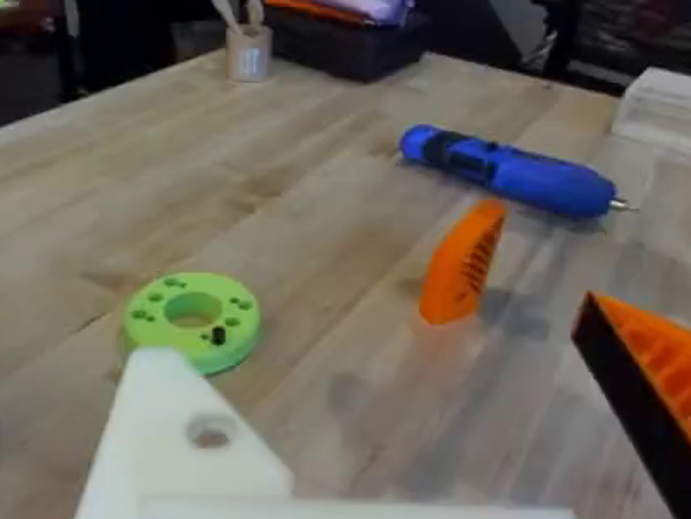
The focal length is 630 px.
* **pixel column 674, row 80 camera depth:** 78.7 cm
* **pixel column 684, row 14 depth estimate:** 157.5 cm
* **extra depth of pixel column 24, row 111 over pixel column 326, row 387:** 208.4 cm
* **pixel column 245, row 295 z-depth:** 42.6 cm
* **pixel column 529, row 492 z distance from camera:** 34.7 cm
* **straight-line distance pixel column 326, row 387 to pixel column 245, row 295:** 8.6 cm
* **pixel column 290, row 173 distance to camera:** 62.1 cm
